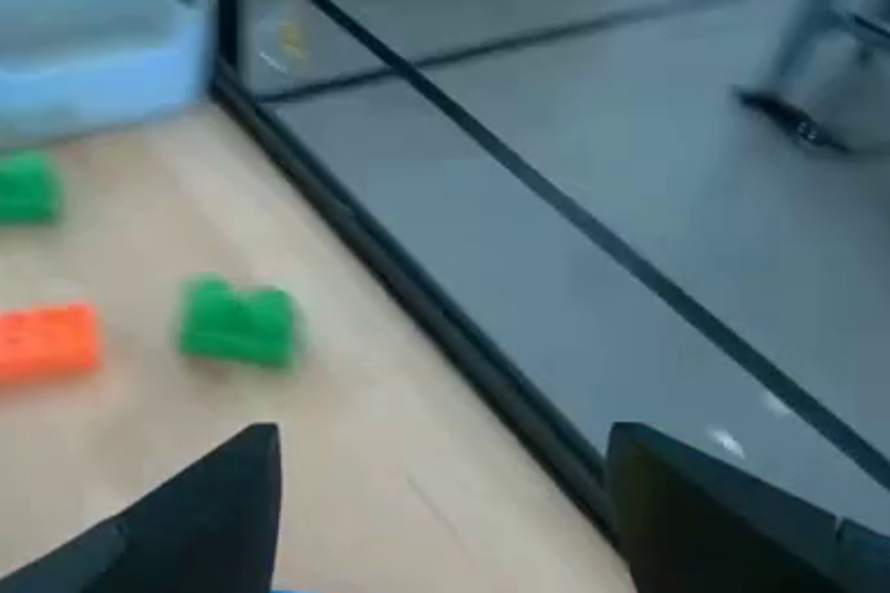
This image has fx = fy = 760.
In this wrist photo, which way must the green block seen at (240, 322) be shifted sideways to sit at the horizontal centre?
Right.

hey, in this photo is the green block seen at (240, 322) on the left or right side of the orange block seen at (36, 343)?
Right.

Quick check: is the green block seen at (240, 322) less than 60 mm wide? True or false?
True.

